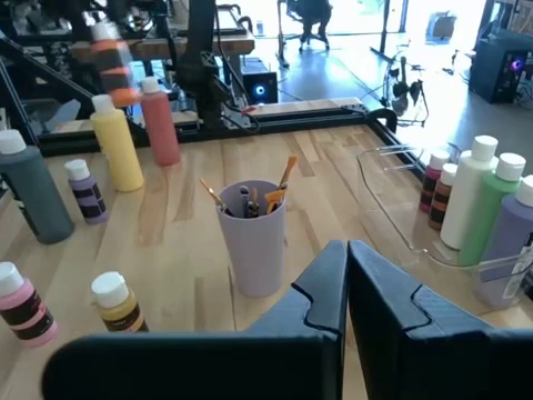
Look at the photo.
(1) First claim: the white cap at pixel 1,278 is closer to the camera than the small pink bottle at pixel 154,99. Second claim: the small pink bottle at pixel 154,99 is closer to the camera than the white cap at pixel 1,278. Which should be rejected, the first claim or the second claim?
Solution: the second claim
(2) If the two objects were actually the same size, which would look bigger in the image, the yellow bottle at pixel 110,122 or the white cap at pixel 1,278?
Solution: the white cap
